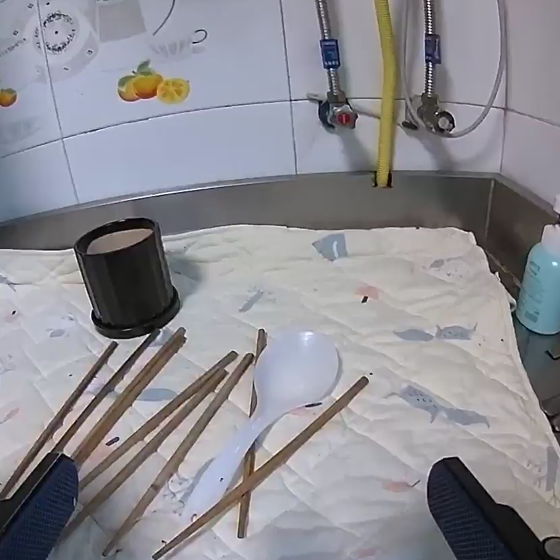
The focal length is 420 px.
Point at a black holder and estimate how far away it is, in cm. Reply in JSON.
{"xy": [122, 255], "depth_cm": 41.6}
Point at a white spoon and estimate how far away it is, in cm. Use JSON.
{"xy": [295, 374], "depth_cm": 38.4}
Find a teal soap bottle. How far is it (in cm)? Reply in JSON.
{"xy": [550, 276], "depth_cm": 36.4}
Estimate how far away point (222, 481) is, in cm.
29.0
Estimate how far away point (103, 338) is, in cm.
47.5
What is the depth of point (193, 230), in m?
0.58
